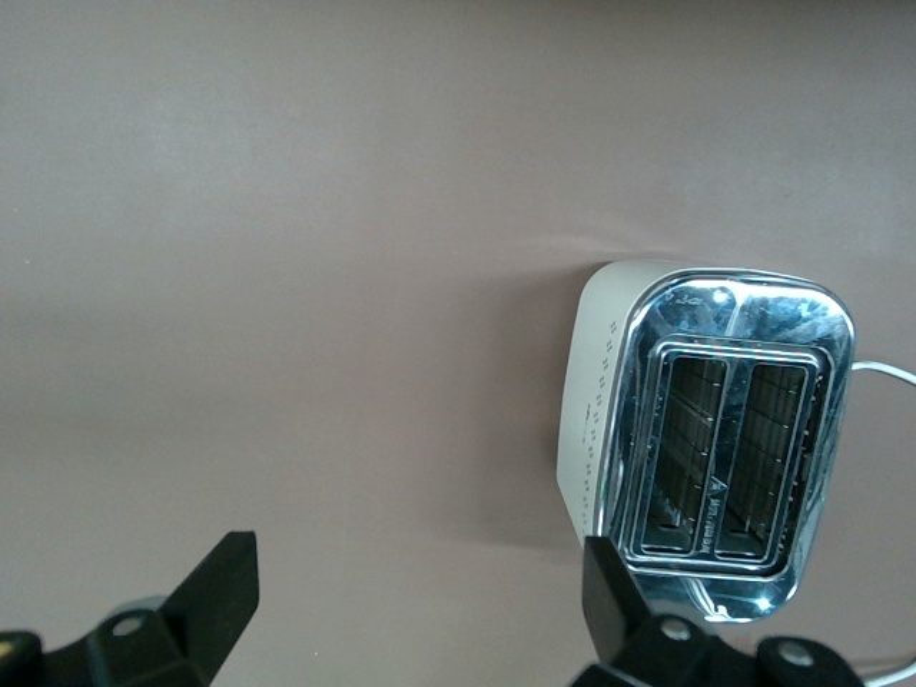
Q1. Where does the toaster near [709, 437] sit, left or right, with respect to the gripper?
A1. Right.

Q2. Need depth of the toaster near [709, 437] from the camera.
A2. 368 mm.

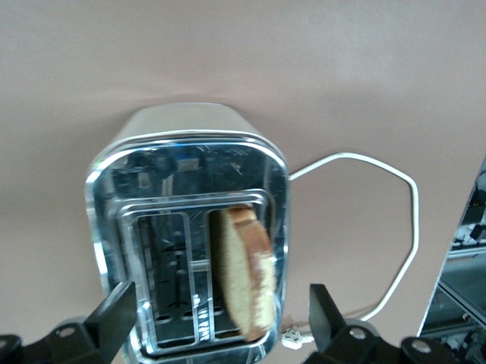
Q3. Where does the bread sit, left or right, with respect to the gripper?
A3. Right.

Q4. Need depth of the bread from the camera.
A4. 212 mm.

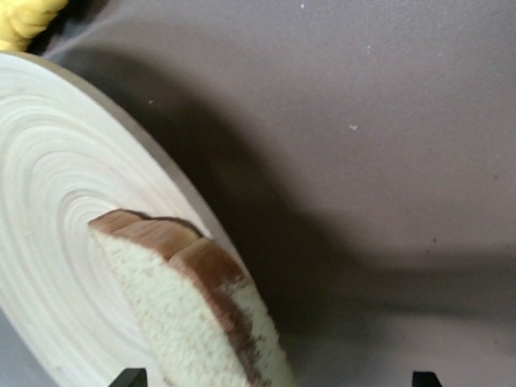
Q5. Where does the plate near [21, 205] sit, left or right, with respect to the gripper?
A5. Left.

Q6. Need depth of the plate near [21, 205] from the camera.
A6. 308 mm.

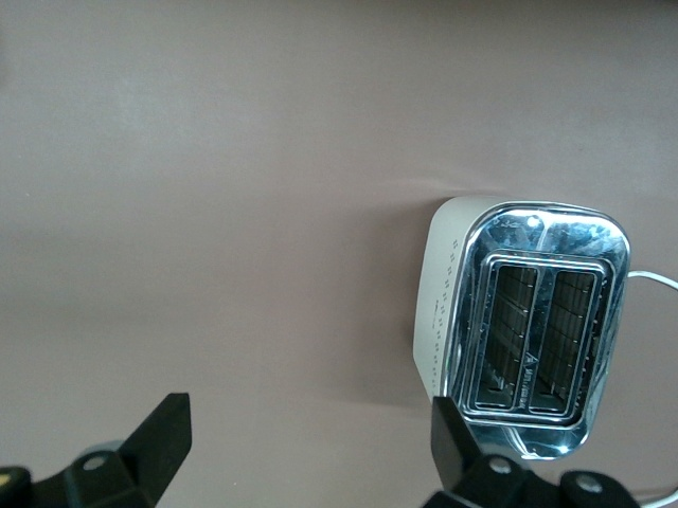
Q7. Where does the cream toaster near [535, 329] sit, left or right, with respect to the gripper?
A7. Right.

Q8. Need depth of the cream toaster near [535, 329] from the camera.
A8. 372 mm.

